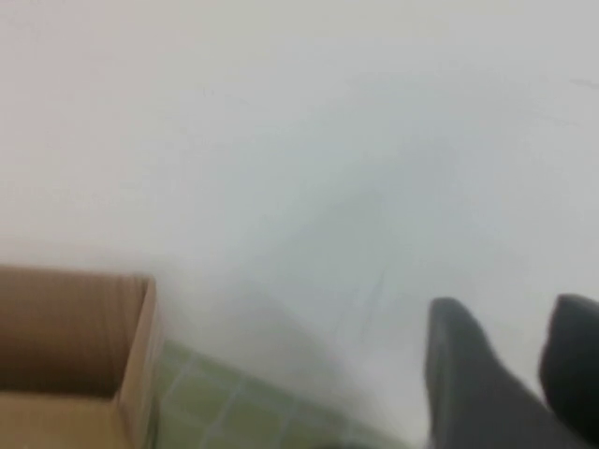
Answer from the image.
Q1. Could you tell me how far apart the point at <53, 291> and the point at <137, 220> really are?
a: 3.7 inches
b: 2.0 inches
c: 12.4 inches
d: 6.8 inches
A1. a: 3.7 inches

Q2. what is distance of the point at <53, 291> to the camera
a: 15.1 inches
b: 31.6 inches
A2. a: 15.1 inches

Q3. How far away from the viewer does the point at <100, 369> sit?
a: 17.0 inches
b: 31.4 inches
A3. a: 17.0 inches

